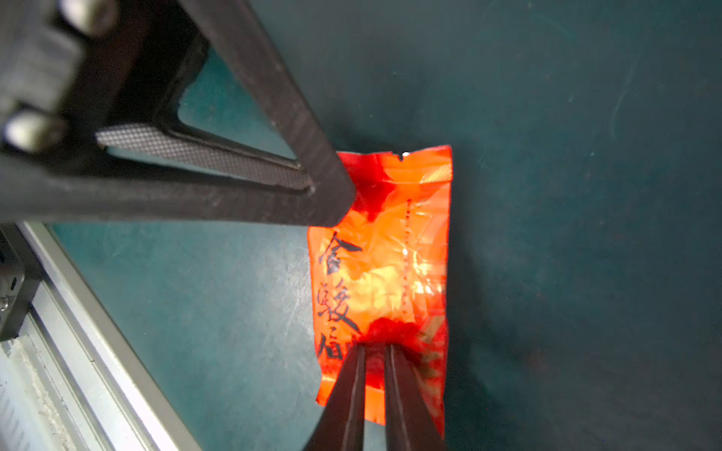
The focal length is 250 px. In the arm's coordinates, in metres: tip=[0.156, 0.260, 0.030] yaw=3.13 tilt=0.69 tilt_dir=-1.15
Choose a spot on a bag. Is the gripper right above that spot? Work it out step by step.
Bag: at (379, 259)
Spot straight below the gripper: (367, 365)
Error right in the image ≈ 0.008 m
Error up in the image ≈ 0.037 m
Image right, in the arm's axes = (cos(yaw), sin(yaw)) = (cos(3.13), sin(3.13)) = (-1.000, 0.012)
Image up, in the arm's axes = (-sin(yaw), cos(yaw)) = (-0.012, -1.000)
Move = error right × image right + error up × image up = 0.008 × (-1.000, 0.012) + 0.037 × (-0.012, -1.000) = (-0.008, -0.037) m
Goal = tip + move = (0.156, 0.260) + (-0.008, -0.037) = (0.148, 0.223) m
Length of the move = √((-0.008)² + (-0.037)²) = 0.038 m
Lined up (within 0.02 m)? 0.038 ≥ 0.02, so no
